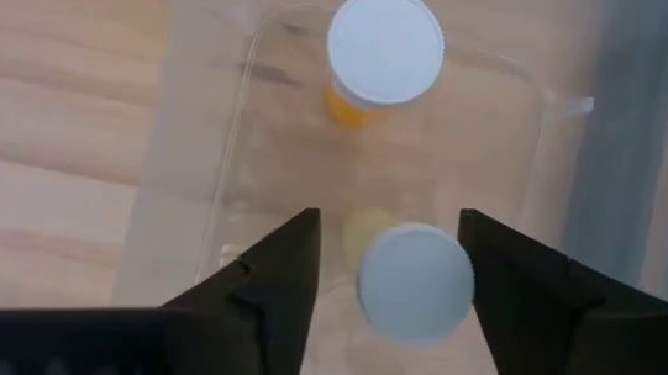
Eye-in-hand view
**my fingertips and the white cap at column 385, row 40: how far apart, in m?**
0.049 m

